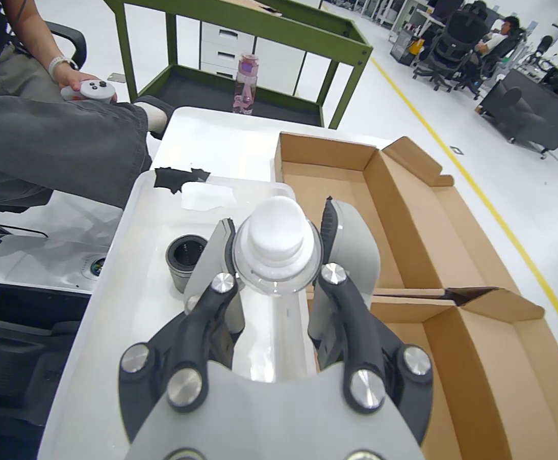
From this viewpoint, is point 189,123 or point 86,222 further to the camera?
point 86,222

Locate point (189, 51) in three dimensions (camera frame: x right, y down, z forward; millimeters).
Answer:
(-828, -1651, 2164)

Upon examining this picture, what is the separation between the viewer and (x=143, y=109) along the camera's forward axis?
603mm

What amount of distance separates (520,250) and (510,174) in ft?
3.75

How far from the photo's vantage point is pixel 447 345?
314mm

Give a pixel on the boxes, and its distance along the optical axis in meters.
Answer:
(377, 201), 0.486 meters

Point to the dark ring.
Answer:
(185,261)

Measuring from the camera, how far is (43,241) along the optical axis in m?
0.57

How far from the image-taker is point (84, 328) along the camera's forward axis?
0.20m

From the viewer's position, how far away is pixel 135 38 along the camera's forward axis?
6.845ft

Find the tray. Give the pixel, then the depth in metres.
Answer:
[96, 327], 0.215 metres

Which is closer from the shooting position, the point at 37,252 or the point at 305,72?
the point at 37,252

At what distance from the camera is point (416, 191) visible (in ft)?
1.63

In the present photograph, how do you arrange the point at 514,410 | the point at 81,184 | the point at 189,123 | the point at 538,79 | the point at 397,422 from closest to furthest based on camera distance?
the point at 397,422
the point at 514,410
the point at 81,184
the point at 189,123
the point at 538,79

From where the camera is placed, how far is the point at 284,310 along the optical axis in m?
0.30

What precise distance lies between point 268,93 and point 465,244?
91.4 centimetres

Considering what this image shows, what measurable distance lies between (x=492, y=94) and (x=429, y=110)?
1214 mm

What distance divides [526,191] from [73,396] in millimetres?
3104

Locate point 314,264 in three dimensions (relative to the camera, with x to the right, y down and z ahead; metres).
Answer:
(0.015, 0.014, 0.104)

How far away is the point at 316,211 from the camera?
17.85 inches
